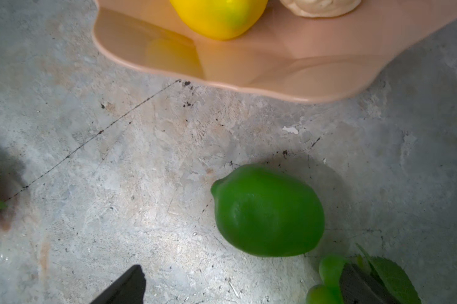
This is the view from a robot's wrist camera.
Rotate the picture 90 degrees clockwise: which edge, bottom or top, is the fruit bowl at (300,59) now closer to?
(A) bottom (B) top
(A) bottom
Relative to the fruit bowl at (300,59), is the camera's pointing error a rightward one?
(A) no (B) yes
(A) no
